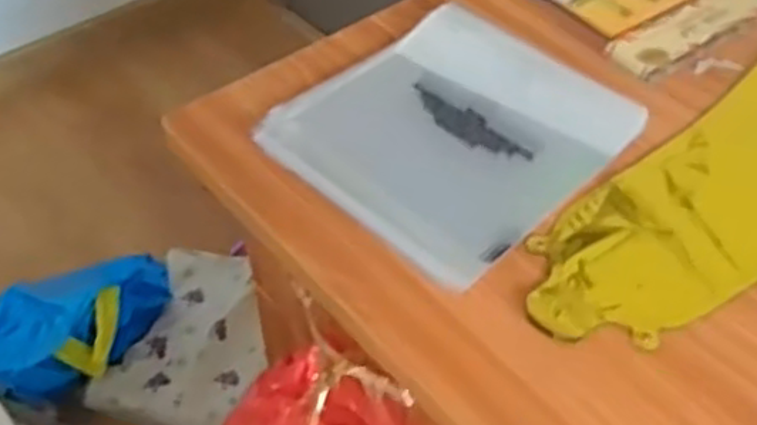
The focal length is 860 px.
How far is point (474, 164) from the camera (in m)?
0.624
